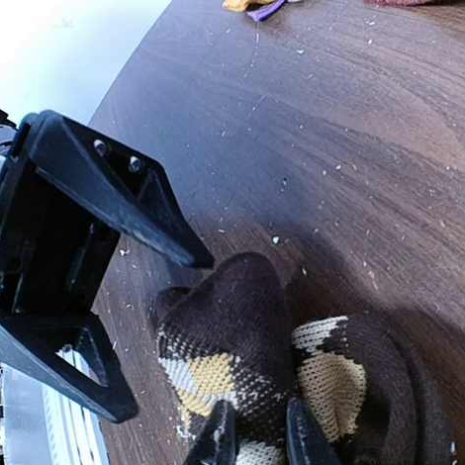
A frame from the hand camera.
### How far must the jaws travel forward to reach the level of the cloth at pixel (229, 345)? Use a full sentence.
Depth-wise, along the approach, the cloth at pixel (229, 345) lies in front of the fingers by 7mm.

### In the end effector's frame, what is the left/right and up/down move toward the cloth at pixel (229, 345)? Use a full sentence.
Aligning the claw with the cloth at pixel (229, 345) in the gripper's own frame takes 9mm left and 23mm up.

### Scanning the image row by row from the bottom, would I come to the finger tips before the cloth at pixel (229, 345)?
Yes.

